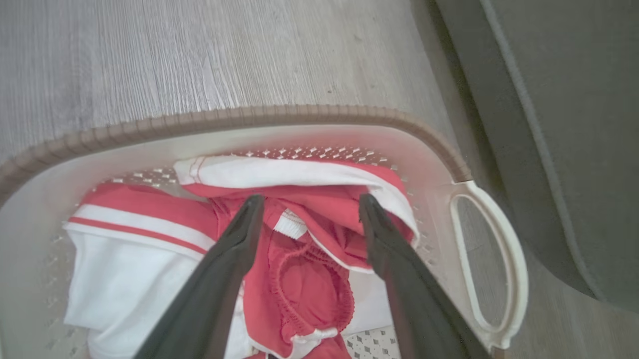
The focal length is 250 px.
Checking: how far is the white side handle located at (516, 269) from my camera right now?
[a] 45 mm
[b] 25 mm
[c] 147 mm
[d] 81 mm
[c] 147 mm
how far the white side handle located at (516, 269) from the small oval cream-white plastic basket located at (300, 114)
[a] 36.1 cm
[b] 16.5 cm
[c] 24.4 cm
[b] 16.5 cm
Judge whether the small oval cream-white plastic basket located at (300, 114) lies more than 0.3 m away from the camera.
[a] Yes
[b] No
[b] No
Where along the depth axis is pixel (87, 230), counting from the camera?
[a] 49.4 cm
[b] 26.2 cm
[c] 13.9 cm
[c] 13.9 cm
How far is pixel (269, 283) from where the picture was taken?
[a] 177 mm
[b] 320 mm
[a] 177 mm
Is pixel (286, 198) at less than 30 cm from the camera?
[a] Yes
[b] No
[a] Yes
